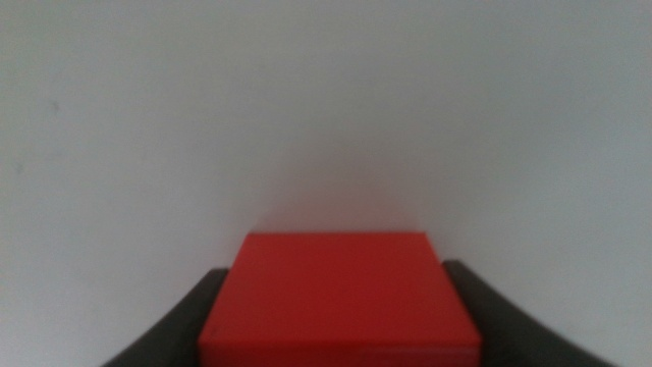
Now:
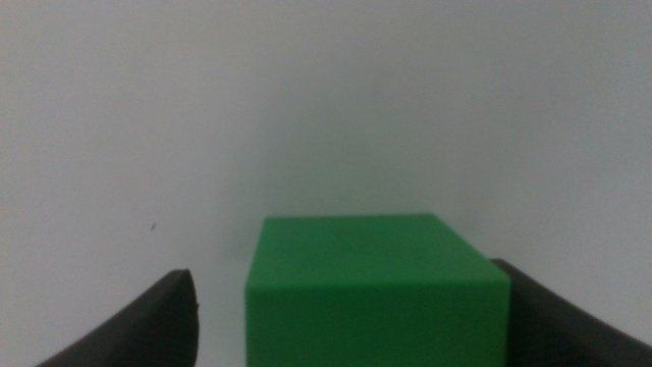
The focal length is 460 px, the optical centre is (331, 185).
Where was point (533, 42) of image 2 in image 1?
out of view
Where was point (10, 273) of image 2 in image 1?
out of view
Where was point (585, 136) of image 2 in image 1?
out of view
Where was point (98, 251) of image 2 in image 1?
out of view
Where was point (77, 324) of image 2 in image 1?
out of view
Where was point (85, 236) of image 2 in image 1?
out of view
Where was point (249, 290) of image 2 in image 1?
moved
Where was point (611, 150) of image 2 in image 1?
out of view
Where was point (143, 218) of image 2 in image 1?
out of view
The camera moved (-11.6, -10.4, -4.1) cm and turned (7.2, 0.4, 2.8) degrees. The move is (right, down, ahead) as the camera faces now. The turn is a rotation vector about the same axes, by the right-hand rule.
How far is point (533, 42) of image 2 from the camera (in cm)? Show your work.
In image 1: out of view, so can't triangulate
Estimated depth ~ 14.2 cm
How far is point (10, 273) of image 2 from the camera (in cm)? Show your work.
In image 1: out of view, so can't triangulate
Estimated depth ~ 13.9 cm
